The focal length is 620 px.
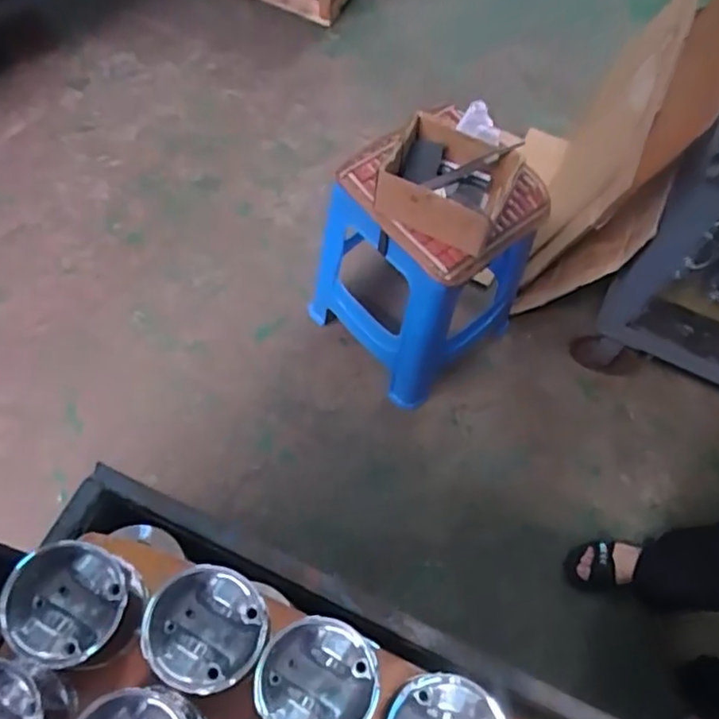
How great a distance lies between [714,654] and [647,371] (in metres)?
0.616

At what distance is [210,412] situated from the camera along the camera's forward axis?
4.492ft

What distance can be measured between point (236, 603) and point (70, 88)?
1.766 metres

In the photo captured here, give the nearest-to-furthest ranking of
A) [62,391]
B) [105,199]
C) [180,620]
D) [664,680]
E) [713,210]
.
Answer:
[180,620]
[713,210]
[664,680]
[62,391]
[105,199]

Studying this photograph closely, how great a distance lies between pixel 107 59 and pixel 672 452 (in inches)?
69.26

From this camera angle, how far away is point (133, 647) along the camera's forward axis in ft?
1.737

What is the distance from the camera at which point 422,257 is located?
3.342 ft

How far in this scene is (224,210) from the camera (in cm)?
166.8

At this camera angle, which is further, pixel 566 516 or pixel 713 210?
pixel 566 516

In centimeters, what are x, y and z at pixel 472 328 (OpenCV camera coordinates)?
(23.5, -6.3, 129.7)

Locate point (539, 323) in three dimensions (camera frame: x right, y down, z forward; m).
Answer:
(0.429, -0.083, 1.479)

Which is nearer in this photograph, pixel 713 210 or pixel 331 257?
pixel 713 210

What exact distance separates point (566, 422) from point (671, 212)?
0.505m

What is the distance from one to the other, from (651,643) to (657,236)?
2.461ft

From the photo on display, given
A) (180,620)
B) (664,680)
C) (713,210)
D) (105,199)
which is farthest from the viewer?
(105,199)

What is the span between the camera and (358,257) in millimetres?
1587

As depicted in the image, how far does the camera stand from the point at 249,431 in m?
1.355

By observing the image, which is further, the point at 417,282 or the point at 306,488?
the point at 306,488

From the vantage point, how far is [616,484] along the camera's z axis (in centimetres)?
128.2

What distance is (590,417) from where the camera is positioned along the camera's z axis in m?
1.381

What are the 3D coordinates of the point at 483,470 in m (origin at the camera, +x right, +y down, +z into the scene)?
(0.266, 0.240, 1.314)

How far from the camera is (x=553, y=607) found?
46.42 inches

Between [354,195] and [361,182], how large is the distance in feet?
0.086
